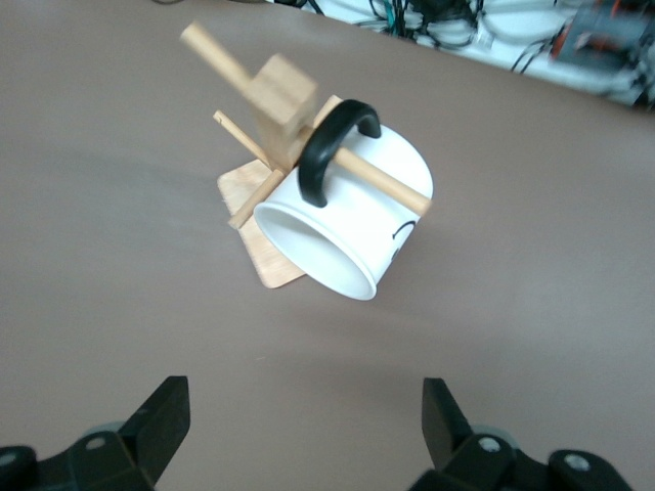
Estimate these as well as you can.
Please report the up or down distance, in the wrist camera image, between the gripper's pointing line and the black handle @ (x=351, y=113). Reply in plain English. Answer: The tool-frame vertical offset from the gripper line to the black handle @ (x=351, y=113) comes out to 13.0 cm up.
Is the cup @ (x=342, y=230) left or right of the gripper, and by how much? Reply in plain English. Answer: Lining my fingers up with the cup @ (x=342, y=230) takes a sideways move of 1.7 cm right.
if the hand moves 2.5 cm straight ahead, does it still fall short of the black handle @ (x=351, y=113) Answer: Yes
At what distance from the camera does the cup @ (x=342, y=230) appear? Reply in plain English. Answer: From the lens, the cup @ (x=342, y=230) is about 22.1 cm away.
How far vertically does the cup @ (x=342, y=230) sit from the gripper's forward line, in the gripper's own frame? Reply in plain English. Answer: For the arm to point straight at the cup @ (x=342, y=230), its up/down shift in the gripper's own frame is 6.8 cm up.
L/R offset to the black handle @ (x=351, y=113) from the tips? Reply in plain English. Answer: The TCP must translate sideways to align with the black handle @ (x=351, y=113), by 2.1 cm right.
